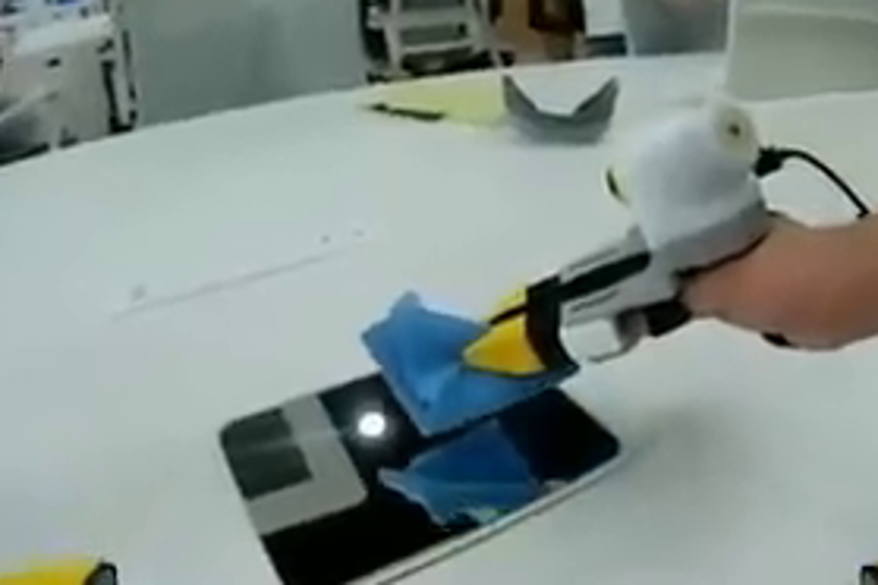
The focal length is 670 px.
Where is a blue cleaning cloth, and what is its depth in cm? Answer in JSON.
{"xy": [416, 344], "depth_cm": 39.7}
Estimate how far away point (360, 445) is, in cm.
42.2
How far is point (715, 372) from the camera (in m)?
0.50
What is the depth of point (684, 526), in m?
0.37
